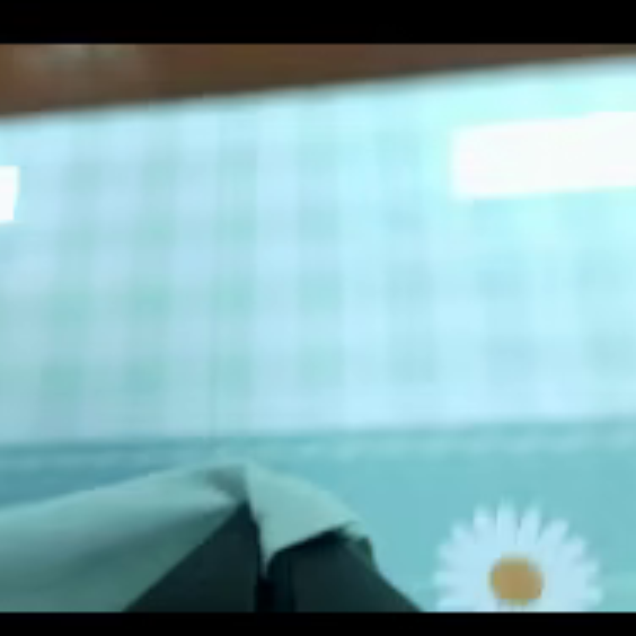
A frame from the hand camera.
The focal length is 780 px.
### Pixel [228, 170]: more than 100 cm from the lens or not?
No

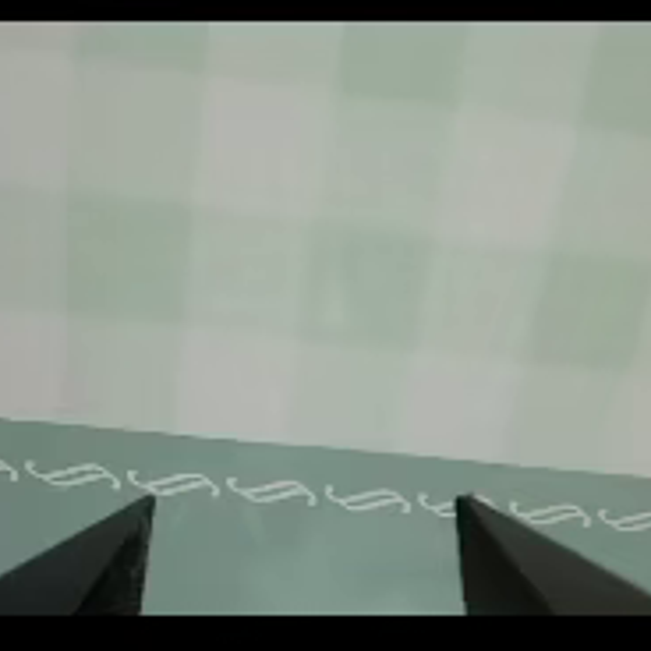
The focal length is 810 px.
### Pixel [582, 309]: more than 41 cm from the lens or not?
No

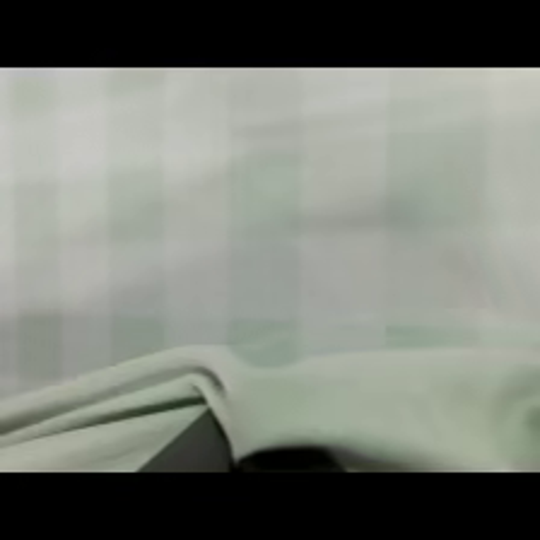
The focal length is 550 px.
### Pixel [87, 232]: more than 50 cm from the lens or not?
No

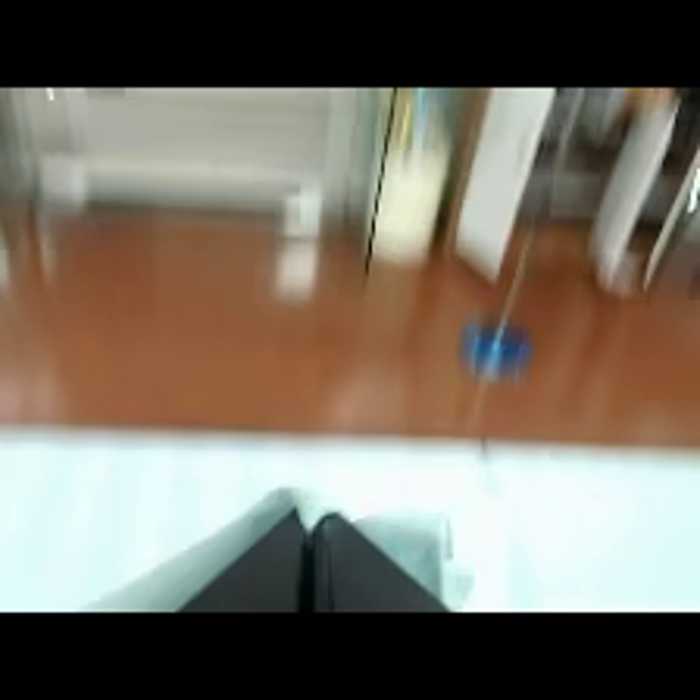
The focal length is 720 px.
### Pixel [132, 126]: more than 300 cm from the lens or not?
No

